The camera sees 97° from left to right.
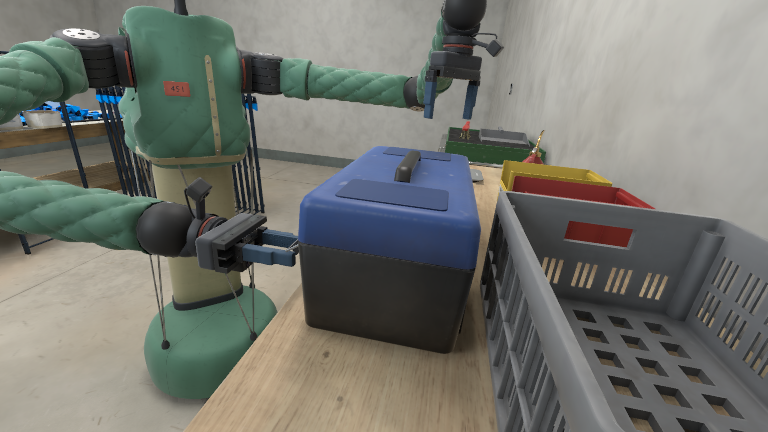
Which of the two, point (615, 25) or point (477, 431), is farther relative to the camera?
point (615, 25)

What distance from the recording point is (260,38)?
460.5 centimetres

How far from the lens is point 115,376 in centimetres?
140.1

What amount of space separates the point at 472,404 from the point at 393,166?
1.145 ft

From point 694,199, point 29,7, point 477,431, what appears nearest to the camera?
point 477,431

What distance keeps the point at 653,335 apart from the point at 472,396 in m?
0.29

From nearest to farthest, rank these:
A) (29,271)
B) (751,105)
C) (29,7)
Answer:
(751,105), (29,271), (29,7)

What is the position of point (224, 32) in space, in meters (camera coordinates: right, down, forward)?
(-0.500, -0.575, 1.069)

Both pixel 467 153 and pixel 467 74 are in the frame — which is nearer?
pixel 467 74

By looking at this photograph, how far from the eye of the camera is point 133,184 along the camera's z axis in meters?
2.76

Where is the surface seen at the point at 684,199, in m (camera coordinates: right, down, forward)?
(0.578, -0.032, 0.656)

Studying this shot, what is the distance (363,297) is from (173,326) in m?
1.33

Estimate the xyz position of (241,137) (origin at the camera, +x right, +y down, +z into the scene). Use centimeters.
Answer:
(-48.3, -26.6, 115.6)

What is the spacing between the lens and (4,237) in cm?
237.9

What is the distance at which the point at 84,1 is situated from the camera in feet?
15.63

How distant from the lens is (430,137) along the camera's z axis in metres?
4.62

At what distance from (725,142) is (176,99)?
4.243ft

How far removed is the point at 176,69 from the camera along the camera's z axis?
100.2 centimetres

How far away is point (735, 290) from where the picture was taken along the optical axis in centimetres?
42.1

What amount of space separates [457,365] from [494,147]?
1378 millimetres

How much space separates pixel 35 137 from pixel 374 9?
11.746ft

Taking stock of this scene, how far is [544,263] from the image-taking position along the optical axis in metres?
0.67

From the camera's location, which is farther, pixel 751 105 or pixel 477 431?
pixel 751 105
